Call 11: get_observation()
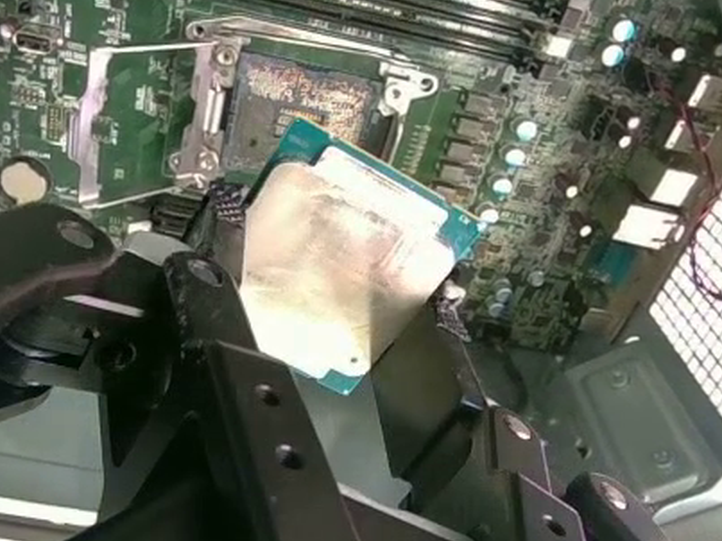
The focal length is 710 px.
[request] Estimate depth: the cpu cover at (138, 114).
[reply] It's roughly 11.6 inches from the lens.
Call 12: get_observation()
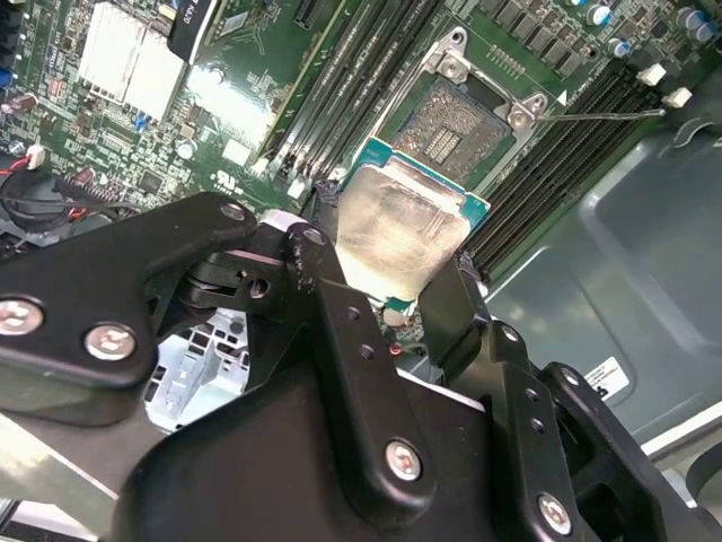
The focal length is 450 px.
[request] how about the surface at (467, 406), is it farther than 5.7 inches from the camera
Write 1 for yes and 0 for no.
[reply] 0
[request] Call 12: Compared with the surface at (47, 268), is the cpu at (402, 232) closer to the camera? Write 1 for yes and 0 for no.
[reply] 0
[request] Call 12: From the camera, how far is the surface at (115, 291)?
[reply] 2.7 inches.
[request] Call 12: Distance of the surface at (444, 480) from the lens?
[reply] The surface at (444, 480) sits about 2.8 inches away.
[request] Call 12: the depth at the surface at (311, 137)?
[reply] 9.7 inches or so.
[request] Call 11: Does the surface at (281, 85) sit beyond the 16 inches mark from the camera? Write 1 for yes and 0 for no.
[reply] 0
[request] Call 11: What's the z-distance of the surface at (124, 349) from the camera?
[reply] Approximately 4.2 inches.
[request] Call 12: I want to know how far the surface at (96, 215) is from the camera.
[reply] Roughly 10.9 inches.
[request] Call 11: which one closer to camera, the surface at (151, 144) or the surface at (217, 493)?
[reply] Looks like the surface at (217, 493).
